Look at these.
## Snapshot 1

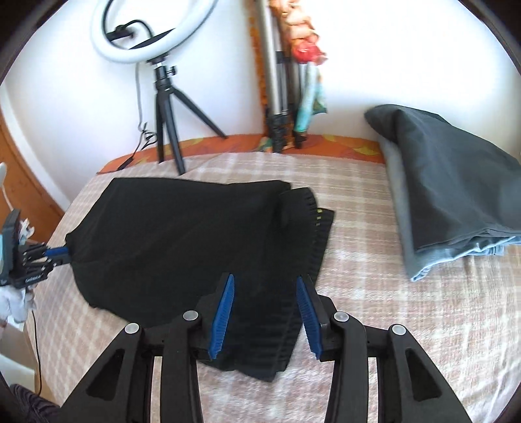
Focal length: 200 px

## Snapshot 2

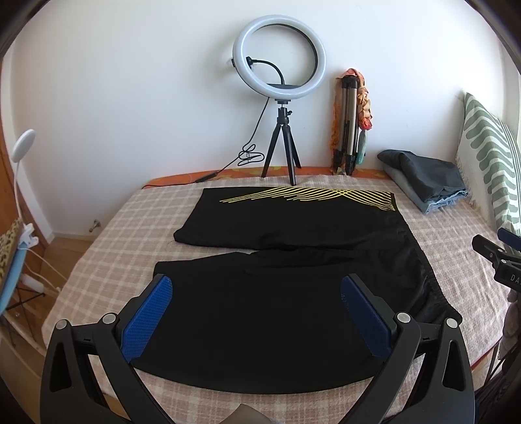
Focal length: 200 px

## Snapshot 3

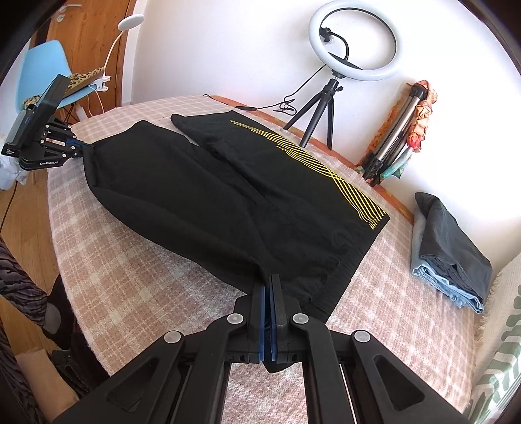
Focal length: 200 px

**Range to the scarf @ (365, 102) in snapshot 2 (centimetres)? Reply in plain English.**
I'd say 42.2 centimetres.

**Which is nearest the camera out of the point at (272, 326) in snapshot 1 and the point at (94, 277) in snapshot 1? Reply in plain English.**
the point at (272, 326) in snapshot 1

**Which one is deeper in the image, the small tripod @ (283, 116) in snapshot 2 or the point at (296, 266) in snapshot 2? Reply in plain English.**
The small tripod @ (283, 116) in snapshot 2.

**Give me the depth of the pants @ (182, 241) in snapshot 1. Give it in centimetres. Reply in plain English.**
I'd say 22.7 centimetres.

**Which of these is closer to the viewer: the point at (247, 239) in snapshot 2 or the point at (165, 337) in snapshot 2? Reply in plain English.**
The point at (165, 337) in snapshot 2, I think.

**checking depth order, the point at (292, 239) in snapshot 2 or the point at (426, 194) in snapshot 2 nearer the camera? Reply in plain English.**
The point at (292, 239) in snapshot 2 is closest.

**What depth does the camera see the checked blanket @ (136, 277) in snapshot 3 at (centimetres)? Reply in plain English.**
I'd say 16.1 centimetres.

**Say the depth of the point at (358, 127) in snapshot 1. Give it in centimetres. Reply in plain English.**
Close to 30.8 centimetres.

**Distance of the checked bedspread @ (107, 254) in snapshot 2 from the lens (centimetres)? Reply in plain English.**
I'd estimate 34.7 centimetres.

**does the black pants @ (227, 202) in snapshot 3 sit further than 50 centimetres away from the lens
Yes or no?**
No

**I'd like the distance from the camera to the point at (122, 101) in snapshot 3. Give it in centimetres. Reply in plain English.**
About 118.1 centimetres.

